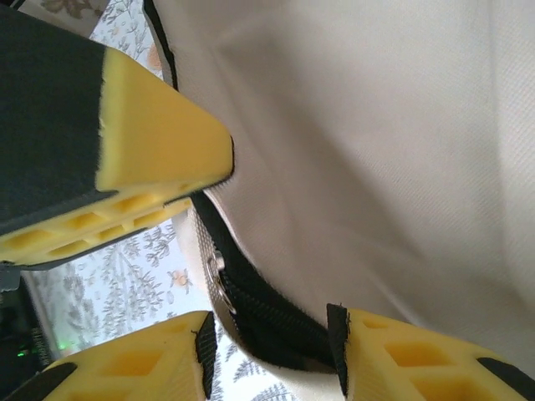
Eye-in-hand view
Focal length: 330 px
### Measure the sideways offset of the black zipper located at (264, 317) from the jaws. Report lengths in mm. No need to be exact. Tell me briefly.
Should be 3 millimetres left.

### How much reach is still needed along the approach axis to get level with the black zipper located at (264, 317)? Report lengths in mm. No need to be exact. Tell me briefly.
6 millimetres in the pointing direction.

